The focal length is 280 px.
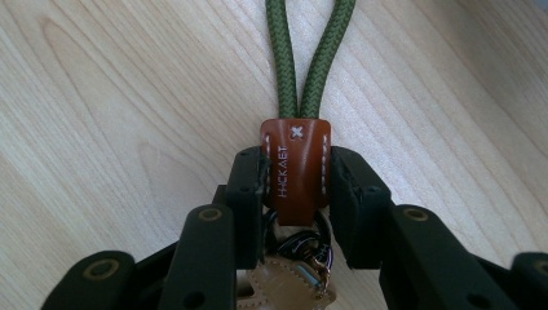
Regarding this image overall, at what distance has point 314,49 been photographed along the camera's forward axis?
104mm

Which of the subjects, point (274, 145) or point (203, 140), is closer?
point (274, 145)

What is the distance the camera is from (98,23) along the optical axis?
106 millimetres

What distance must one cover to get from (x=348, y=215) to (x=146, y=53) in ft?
0.305

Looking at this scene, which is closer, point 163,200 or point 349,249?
point 349,249

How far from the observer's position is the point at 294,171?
3.38 inches

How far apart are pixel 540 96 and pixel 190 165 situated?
5.42 inches

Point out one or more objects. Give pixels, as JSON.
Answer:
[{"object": "green cord", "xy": [321, 63]}]

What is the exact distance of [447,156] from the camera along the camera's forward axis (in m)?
0.109

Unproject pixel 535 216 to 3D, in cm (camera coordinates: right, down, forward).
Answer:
(10.4, 2.5, 11.1)

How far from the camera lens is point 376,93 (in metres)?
0.107

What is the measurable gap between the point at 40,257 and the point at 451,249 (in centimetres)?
14.5

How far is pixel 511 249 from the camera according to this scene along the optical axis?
11.2 cm

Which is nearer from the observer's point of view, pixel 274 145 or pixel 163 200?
pixel 274 145

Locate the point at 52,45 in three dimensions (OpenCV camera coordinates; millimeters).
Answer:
(-84, -42, 106)

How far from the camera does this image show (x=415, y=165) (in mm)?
110

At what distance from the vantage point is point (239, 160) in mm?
83

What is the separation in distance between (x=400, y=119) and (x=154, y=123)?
0.095m
